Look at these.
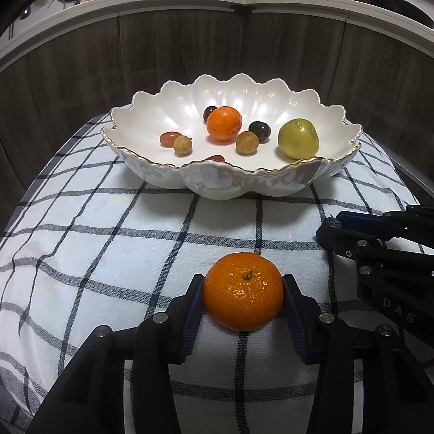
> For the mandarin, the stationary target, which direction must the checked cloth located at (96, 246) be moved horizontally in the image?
right
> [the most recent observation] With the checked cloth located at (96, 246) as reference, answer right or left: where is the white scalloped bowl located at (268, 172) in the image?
right
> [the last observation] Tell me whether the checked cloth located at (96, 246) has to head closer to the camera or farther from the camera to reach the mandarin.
closer
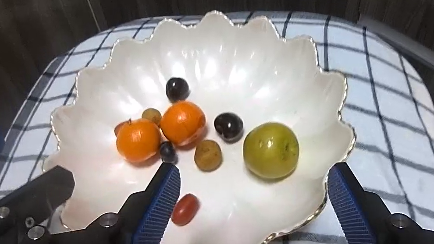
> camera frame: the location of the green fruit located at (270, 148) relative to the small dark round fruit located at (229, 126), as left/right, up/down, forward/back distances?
right by 1 inch, down by 0 inches and back by 2 inches
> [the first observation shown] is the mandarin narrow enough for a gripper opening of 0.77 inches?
no
